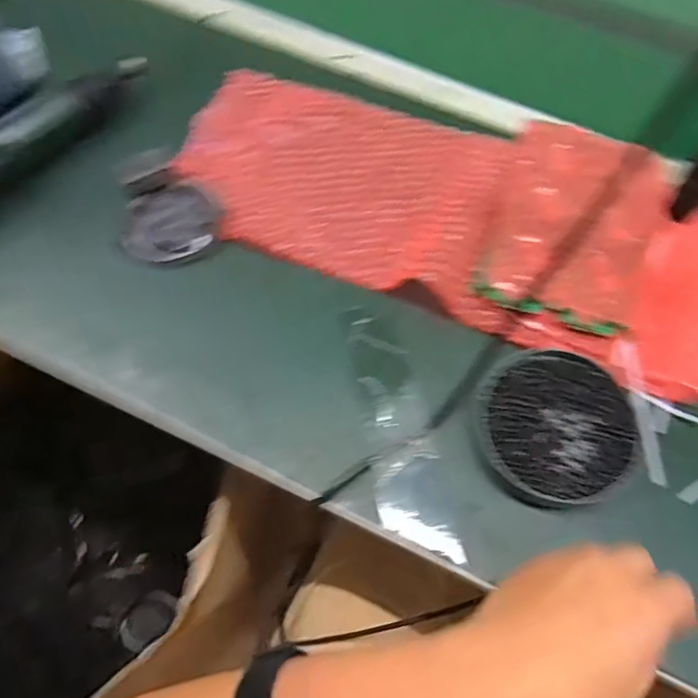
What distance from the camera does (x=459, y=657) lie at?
9.44 inches

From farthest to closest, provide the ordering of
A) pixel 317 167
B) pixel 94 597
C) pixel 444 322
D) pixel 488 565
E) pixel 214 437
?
pixel 94 597 > pixel 317 167 > pixel 444 322 > pixel 214 437 > pixel 488 565

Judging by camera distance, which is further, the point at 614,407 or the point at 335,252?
the point at 335,252

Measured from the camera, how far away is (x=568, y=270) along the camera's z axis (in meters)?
0.421

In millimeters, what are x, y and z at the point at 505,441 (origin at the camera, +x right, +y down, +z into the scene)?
(110, 64, 360)

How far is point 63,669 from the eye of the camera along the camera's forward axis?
0.810 meters

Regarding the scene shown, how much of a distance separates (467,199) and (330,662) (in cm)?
37.0

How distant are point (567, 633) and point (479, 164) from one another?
393 millimetres

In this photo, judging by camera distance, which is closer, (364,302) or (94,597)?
(364,302)

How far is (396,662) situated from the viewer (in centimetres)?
24.4

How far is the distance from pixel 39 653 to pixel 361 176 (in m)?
0.834

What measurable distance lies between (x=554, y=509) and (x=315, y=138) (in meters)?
0.396

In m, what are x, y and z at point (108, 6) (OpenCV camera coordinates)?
(-0.273, -0.392, 0.670)

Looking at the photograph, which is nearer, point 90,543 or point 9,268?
point 9,268

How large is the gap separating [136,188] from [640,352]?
1.411 feet

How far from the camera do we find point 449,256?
428 mm

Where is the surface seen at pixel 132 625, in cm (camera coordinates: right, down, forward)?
(-33.1, 42.5, 82.4)

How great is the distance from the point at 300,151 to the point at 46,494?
702 millimetres

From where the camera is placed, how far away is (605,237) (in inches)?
17.07

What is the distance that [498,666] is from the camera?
23.3 centimetres

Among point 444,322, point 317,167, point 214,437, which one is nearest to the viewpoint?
point 214,437

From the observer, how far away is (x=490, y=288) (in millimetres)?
423

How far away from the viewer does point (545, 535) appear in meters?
0.343
